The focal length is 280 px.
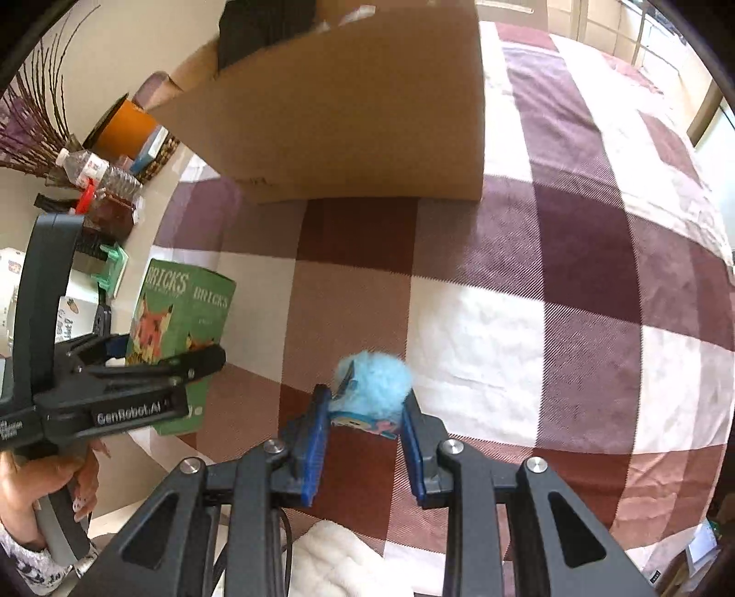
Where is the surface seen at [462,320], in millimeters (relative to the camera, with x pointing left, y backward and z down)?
(-66, -189, 5)

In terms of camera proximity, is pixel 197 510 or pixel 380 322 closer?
pixel 197 510

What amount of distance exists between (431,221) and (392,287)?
0.06 m

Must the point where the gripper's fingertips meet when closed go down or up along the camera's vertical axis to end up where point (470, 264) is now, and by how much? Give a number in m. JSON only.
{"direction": "up", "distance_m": 0.071}

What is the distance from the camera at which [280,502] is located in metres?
0.07

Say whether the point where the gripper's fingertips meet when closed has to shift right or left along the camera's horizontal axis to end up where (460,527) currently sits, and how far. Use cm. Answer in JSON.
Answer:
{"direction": "right", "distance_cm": 2.1}

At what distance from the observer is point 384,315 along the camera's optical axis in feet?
0.67

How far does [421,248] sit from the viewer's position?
0.20m

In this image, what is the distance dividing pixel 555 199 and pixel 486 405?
0.17 meters

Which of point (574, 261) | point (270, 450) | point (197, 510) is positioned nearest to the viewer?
point (197, 510)

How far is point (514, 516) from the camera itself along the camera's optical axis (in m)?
0.06

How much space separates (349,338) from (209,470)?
0.487 feet

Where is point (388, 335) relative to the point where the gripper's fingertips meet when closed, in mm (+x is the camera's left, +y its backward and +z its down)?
(-14, -73, -20)

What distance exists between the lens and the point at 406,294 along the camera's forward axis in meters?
0.20

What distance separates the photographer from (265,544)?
0.04 meters

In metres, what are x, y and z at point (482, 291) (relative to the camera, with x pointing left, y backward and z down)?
(-0.081, -0.188, -0.015)

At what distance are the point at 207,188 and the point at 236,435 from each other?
0.978ft

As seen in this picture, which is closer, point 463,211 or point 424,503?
point 424,503

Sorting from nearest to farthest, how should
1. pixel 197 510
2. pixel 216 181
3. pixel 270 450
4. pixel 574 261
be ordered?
1. pixel 197 510
2. pixel 270 450
3. pixel 574 261
4. pixel 216 181

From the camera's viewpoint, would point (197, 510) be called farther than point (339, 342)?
No

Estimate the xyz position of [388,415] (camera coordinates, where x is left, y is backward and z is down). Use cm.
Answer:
(-0.8, -10.7, 4.1)

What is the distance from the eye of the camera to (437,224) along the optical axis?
0.673 ft

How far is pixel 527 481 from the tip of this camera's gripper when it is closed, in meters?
0.08

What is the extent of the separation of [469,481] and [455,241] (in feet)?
0.56

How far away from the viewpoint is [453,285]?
19.5 centimetres

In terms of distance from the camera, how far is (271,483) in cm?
6.8

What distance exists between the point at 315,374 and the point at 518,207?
20.8 centimetres
